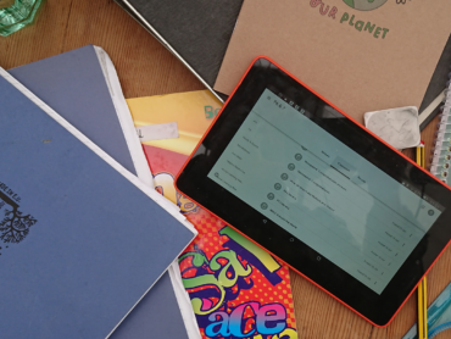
Operator: how long is the thing, the tablet screen
Robot: About 6.0 in.
Operator: narrower than 2 in, the tablet screen? Answer yes or no.
Robot: No.
Operator: Tell me the distance from the camera to the tablet computer.
Robot: About 17.4 in.
